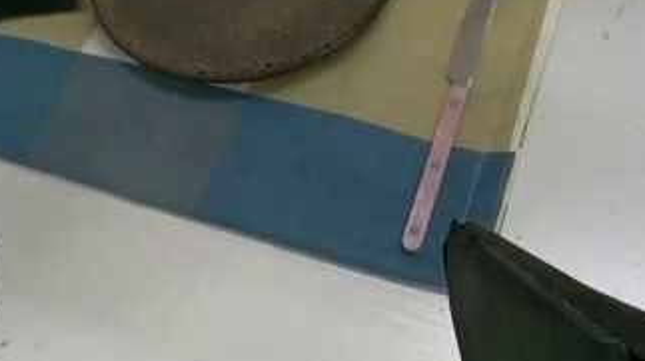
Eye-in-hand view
Would the hand remain short of the placemat at x=302, y=160 following a 10 cm forward move along its axis? Answer yes or no.
Answer: Yes
Sideways adjustment for the placemat at x=302, y=160 (centimeters)? Use signs: + is left.
Answer: -4.3
